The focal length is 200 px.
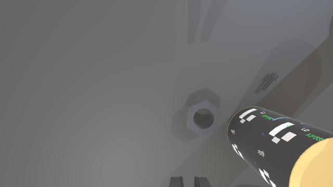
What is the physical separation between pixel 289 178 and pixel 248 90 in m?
0.129

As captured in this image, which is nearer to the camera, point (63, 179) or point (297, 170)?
point (297, 170)

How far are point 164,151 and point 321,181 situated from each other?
0.159 metres

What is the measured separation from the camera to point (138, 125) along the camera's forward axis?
24.8 centimetres

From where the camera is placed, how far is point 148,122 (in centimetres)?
24.9

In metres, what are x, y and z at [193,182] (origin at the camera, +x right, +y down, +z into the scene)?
(0.035, 0.117, 0.265)

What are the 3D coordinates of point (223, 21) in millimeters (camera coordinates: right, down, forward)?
(68, -86, 241)

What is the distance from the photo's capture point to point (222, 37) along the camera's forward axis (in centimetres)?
24.4

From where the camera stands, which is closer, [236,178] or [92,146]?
[92,146]

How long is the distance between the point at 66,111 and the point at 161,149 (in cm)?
12.1

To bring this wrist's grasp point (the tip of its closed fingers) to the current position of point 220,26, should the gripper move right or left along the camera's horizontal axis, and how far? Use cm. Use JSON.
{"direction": "right", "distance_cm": 5.2}

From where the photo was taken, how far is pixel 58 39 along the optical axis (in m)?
0.227

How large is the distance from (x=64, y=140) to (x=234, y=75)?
0.219 metres

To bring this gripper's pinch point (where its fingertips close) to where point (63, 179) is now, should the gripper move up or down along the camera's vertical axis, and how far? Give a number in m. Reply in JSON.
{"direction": "down", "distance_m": 0.055}

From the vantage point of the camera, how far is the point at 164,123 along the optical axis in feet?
0.823

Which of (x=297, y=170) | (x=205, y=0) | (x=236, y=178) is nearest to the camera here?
(x=297, y=170)

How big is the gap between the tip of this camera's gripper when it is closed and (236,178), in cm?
18.5

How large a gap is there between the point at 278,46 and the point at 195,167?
18.4 centimetres

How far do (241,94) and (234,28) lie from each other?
0.266 ft

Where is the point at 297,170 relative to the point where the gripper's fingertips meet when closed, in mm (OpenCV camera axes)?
(78, 3, 26)

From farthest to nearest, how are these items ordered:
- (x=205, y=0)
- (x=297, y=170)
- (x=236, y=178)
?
(x=236, y=178)
(x=205, y=0)
(x=297, y=170)

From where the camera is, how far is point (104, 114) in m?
0.242

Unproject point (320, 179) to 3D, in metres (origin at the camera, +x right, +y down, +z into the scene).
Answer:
(0.107, 0.059, 0.141)

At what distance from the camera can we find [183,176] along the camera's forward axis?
26.2 cm

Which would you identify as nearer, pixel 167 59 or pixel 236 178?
pixel 167 59

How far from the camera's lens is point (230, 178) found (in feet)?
0.883

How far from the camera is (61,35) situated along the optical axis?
226mm
